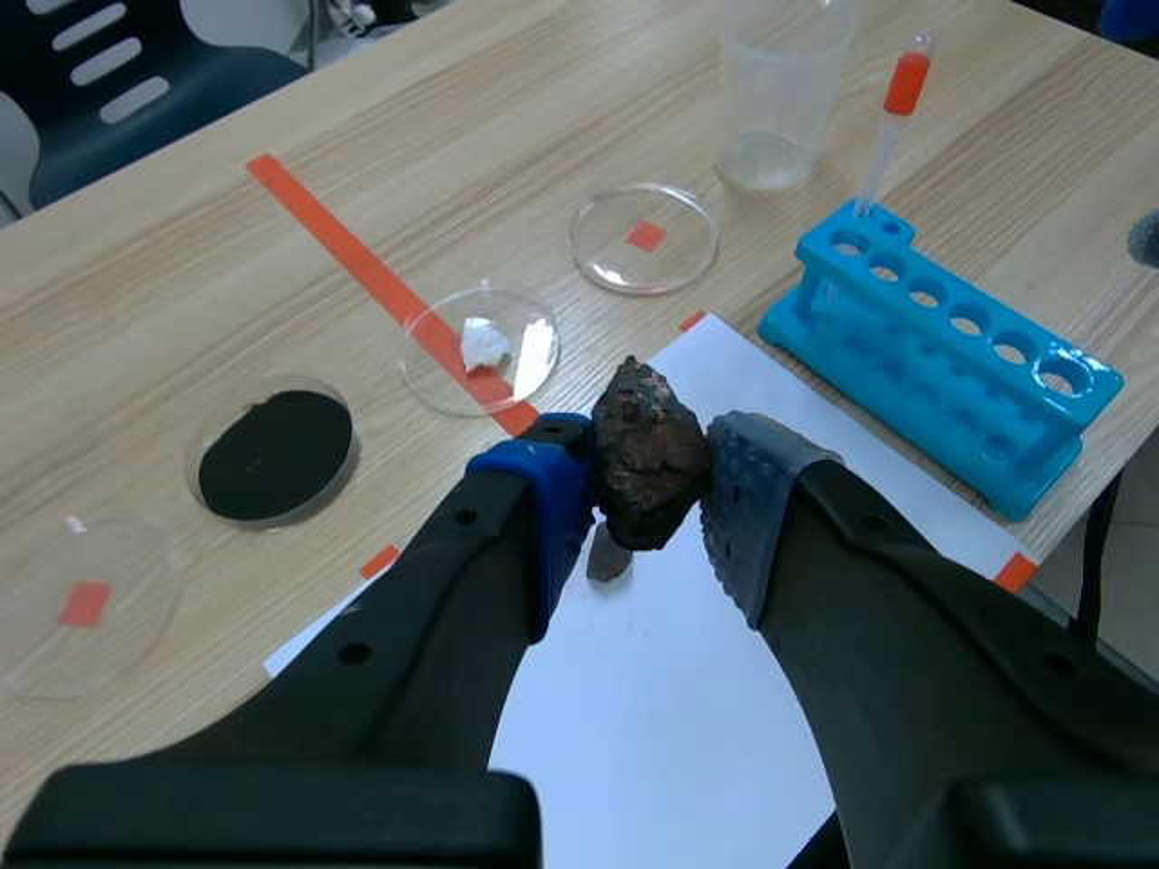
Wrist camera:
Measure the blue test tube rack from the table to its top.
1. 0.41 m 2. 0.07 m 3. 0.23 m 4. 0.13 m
2.
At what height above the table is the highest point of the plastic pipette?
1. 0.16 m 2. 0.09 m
1.
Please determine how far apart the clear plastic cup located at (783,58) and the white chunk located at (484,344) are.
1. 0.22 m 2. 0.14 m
1.
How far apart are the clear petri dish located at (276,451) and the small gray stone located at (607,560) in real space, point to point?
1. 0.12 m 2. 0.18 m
2.
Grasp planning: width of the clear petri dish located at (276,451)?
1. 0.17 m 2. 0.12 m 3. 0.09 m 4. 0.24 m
3.
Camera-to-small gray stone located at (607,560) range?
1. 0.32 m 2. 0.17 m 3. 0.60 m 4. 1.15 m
1.
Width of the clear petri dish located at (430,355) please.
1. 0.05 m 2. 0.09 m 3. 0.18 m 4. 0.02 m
2.
